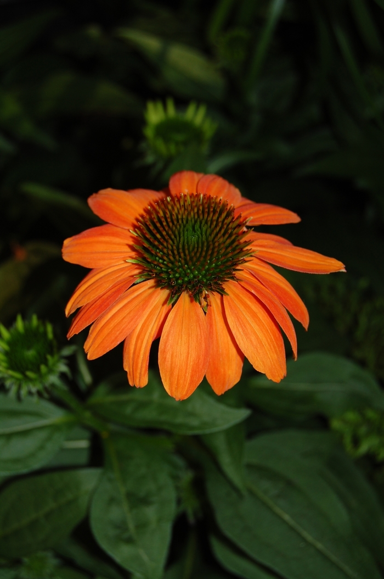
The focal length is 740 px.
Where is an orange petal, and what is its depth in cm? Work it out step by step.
Location: (184, 349)
Edge pixels: (179, 399), (187, 294)
Span in the image = √((187 - 179)² + (399 - 294)²) = 105 px
Actual span ≈ 2.9 cm
Depth = focal length · actual span / span in the image = 740 · 2.9 / 105 = 20.4 cm
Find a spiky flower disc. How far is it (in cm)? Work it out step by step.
Location: (191, 244)
Edge pixels: (136, 245), (247, 246)
Span in the image = √((247 - 136)² + (246 - 245)²) = 111 px
Actual span ≈ 3.3 cm
Depth = focal length · actual span / span in the image = 740 · 3.3 / 111 = 22.0 cm
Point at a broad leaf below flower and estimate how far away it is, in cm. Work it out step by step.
Location: (164, 408)
Edge pixels: (88, 400), (244, 419)
Span in the image = √((244 - 88)² + (419 - 400)²) = 157 px
Actual span ≈ 5.1 cm
Depth = focal length · actual span / span in the image = 740 · 5.1 / 157 = 24.0 cm
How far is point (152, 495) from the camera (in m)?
0.25
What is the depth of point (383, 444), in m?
0.31
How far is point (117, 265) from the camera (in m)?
0.22
